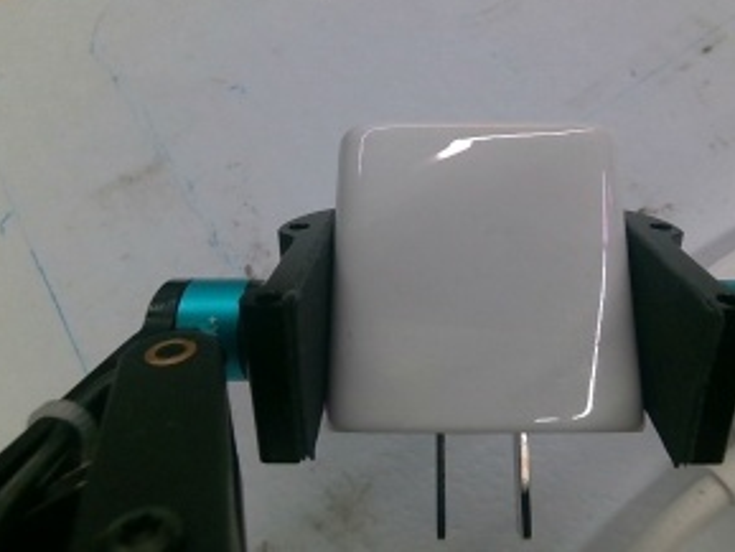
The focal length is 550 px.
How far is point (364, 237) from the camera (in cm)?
7.9
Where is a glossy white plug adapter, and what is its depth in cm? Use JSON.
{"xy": [481, 342], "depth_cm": 7.4}
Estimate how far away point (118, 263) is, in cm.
18.5
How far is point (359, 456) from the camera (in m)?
0.154
